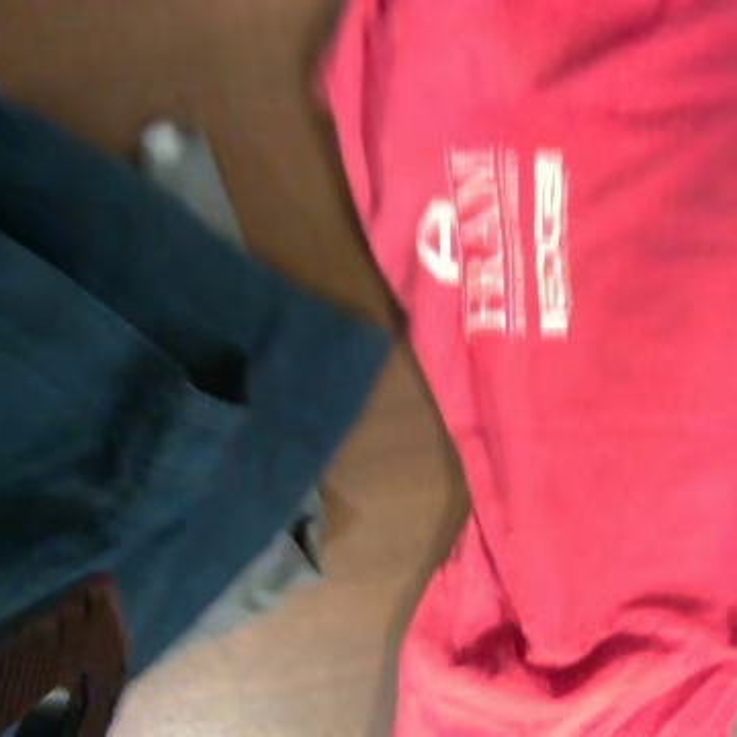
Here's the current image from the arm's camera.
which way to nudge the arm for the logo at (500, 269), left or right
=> right
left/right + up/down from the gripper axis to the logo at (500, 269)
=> right by 2.8 centimeters; down by 4.0 centimeters
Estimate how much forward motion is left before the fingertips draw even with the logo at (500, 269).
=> approximately 28.5 centimeters
